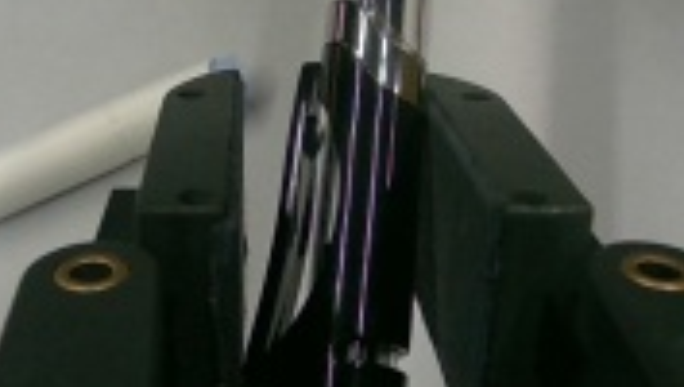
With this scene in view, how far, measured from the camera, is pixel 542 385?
0.082m

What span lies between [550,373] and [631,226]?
9.2cm

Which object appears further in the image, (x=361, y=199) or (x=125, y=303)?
(x=361, y=199)

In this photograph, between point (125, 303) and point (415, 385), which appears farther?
point (415, 385)

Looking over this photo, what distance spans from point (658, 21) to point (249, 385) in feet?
0.458

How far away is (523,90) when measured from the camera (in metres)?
0.180

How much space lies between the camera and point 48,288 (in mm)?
68

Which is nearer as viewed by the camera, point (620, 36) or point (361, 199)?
point (361, 199)

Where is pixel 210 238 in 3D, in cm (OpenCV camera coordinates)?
(-1.2, 0.4, 7.6)

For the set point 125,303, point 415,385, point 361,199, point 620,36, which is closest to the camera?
point 125,303

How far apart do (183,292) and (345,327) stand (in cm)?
1.8

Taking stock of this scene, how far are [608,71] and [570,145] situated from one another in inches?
0.82

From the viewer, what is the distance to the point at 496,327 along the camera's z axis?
0.258 feet

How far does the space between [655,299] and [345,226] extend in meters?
0.031

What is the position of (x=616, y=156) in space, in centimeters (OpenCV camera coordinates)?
(5.4, -0.7, 17.2)

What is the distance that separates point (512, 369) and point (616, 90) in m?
0.113

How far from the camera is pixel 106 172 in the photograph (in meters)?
0.171

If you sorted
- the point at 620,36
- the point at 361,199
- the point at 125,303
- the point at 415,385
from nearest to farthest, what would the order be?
1. the point at 125,303
2. the point at 361,199
3. the point at 415,385
4. the point at 620,36

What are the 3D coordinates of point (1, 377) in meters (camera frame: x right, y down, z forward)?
(-0.025, 0.013, 0.059)

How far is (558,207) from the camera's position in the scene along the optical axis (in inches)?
2.97

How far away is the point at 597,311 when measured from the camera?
0.072 m

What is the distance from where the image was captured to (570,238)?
7.6 centimetres

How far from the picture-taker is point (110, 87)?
7.28 inches
